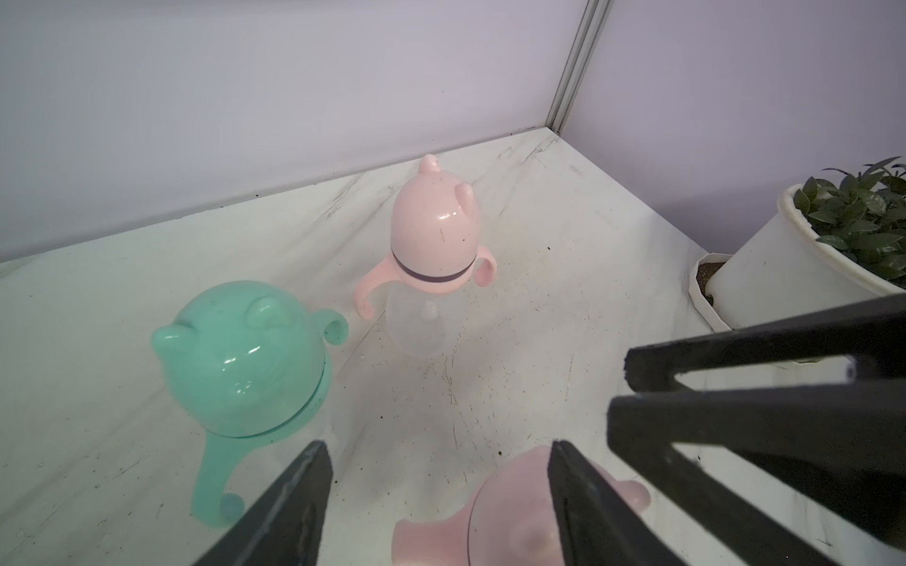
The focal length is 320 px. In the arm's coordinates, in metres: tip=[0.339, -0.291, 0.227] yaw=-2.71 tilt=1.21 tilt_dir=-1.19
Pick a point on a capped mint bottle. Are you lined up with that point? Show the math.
Capped mint bottle: at (246, 352)
Where the gripper would land if lowered straight down: (410, 537)
Error right in the image ~ -0.084 m
Error up in the image ~ 0.043 m
Image right, in the arm's axes = (cos(yaw), sin(yaw)) = (cos(-2.71), sin(-2.71)) = (-0.908, -0.418)
Image up, in the arm's axes = (-sin(yaw), cos(yaw)) = (0.418, -0.908)
Move = error right * image right + error up * image up = -0.084 * (-0.908, -0.418) + 0.043 * (0.418, -0.908) = (0.094, -0.004) m
Goal = tip + move = (0.339, -0.291) + (0.094, -0.004) = (0.433, -0.295) m
Length of the move = sqrt(0.094**2 + (-0.004)**2) = 0.094 m
Lined up (within 0.02 m)? 0.094 >= 0.02, so no
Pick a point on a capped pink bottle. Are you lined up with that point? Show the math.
Capped pink bottle: at (433, 234)
Where the gripper would land if lowered straight down: (410, 537)
Error right in the image ~ -0.004 m
Error up in the image ~ 0.132 m
Image right, in the arm's axes = (cos(yaw), sin(yaw)) = (cos(-2.71), sin(-2.71)) = (-0.908, -0.418)
Image up, in the arm's axes = (-sin(yaw), cos(yaw)) = (0.418, -0.908)
Move = error right * image right + error up * image up = -0.004 * (-0.908, -0.418) + 0.132 * (0.418, -0.908) = (0.059, -0.118) m
Goal = tip + move = (0.339, -0.291) + (0.059, -0.118) = (0.398, -0.409) m
Length of the move = sqrt(0.059**2 + (-0.118)**2) = 0.132 m
Lined up (within 0.02 m)? 0.132 >= 0.02, so no
